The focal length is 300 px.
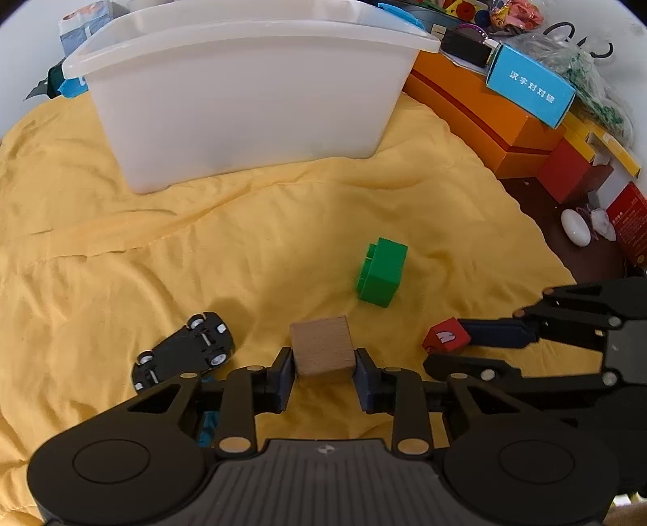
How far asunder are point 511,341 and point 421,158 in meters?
0.20

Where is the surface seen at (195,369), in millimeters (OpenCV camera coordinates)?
(-64, 47, 137)

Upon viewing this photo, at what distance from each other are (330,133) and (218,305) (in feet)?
0.52

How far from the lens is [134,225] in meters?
0.18

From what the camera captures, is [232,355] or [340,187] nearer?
[232,355]

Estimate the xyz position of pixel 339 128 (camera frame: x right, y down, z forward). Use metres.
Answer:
(0.014, -0.120, 0.224)

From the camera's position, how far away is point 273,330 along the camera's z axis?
0.545ft

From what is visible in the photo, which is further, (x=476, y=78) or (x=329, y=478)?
(x=476, y=78)

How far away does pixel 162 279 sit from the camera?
0.557ft

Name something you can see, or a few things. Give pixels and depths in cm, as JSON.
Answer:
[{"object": "yellow cloth", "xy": [101, 251], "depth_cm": 17.0}, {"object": "orange box", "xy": [477, 117], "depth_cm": 28.8}, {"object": "wooden cube", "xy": [321, 348], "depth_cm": 13.3}, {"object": "red cube", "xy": [444, 338], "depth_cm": 15.9}]

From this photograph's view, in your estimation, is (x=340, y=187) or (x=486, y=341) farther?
(x=340, y=187)

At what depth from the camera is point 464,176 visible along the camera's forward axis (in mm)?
268

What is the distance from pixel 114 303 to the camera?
0.509 feet

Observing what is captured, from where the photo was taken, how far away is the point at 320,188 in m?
0.23

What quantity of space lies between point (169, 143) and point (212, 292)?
112 millimetres

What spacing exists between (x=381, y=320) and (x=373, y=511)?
14.3 cm

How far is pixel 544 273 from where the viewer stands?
0.710ft

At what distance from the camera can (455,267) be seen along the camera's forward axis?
0.681 ft
